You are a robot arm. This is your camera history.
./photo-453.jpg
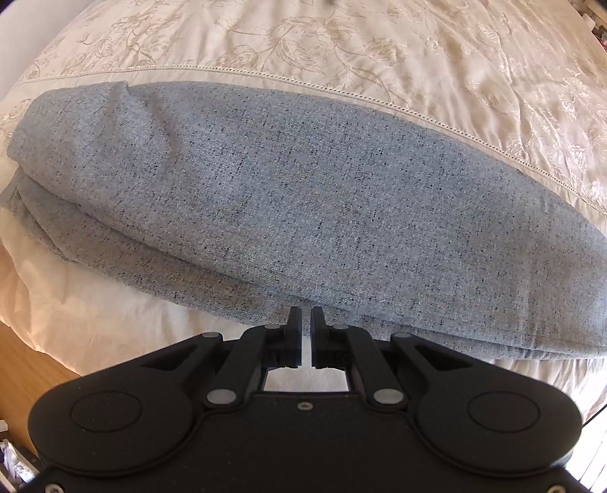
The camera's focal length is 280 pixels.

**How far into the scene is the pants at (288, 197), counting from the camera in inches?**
8.4

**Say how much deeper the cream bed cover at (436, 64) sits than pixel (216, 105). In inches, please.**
2.2

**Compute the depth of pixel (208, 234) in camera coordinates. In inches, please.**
8.0

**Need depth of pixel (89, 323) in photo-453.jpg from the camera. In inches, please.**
7.4

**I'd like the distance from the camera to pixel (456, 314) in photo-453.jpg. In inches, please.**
7.7

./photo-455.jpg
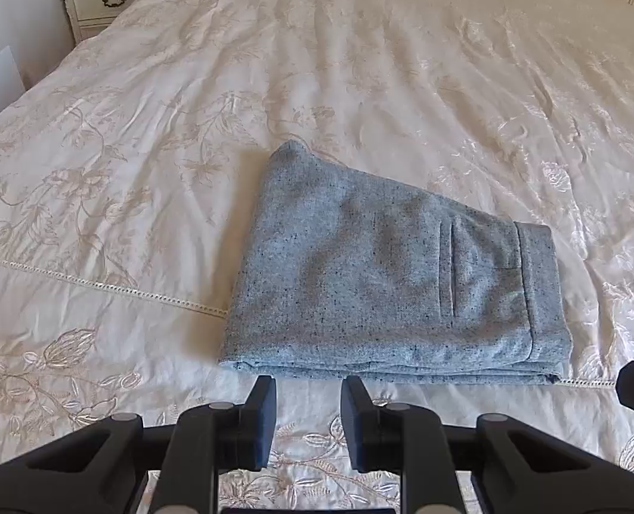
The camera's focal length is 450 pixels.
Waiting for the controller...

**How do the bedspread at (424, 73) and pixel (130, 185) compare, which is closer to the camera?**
pixel (130, 185)

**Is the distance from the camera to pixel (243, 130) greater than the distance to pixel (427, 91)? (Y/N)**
N

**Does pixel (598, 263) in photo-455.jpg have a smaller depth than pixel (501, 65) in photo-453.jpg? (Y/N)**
N

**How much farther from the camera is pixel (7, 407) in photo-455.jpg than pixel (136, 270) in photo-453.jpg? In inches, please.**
4.8

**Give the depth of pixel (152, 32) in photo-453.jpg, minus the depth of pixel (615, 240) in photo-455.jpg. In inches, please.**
-7.6

